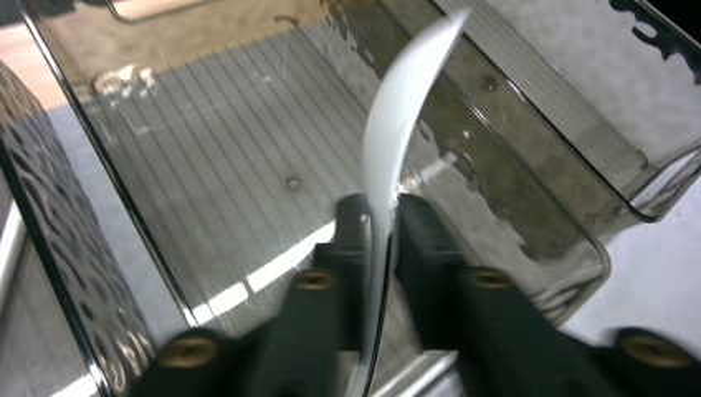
Distance of pixel (637,247) from the lens? Report lengths in inches. Leave out the unit. 9.9
Camera distance of pixel (143,105)? Report lengths in inches. Leave out the unit. 8.7
For this photo, is pixel (604,306) or pixel (202,313) closer to the camera? pixel (202,313)
Give the 3D distance separating pixel (202,313) and pixel (581,283). Report lengths in inches. Leave out the unit. 7.0
Is pixel (581,283) at a shallower depth than pixel (640,263)? Answer yes or no. yes
In this photo, does pixel (323,161) lie less than 5.1 inches from the point the shot was taken from? Answer yes or no. no
Can you estimate how far pixel (640,263) is from pixel (604,306)? Report lengths in inches. Leave out the unit. 2.0
